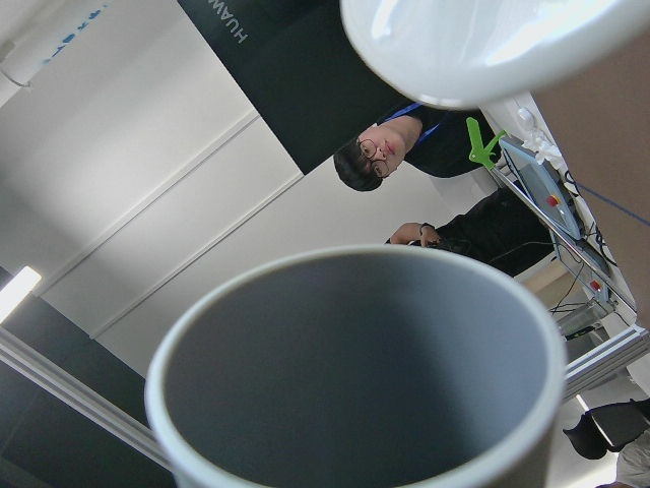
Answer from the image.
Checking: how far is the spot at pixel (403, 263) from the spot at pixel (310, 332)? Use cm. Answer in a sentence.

I get 3.5 centimetres.

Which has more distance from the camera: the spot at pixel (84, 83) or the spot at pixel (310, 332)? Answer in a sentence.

The spot at pixel (84, 83), it's more distant.

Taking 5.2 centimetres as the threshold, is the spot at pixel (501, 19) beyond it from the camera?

Yes.

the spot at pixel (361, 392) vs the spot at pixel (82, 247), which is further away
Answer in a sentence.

The spot at pixel (82, 247) is the more distant one.

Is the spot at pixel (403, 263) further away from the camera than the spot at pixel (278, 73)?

No.

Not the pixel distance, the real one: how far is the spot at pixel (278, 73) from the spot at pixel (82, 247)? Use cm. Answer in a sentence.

I get 245.7 centimetres.

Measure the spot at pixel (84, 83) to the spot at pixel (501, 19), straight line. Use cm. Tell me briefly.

275.5 centimetres

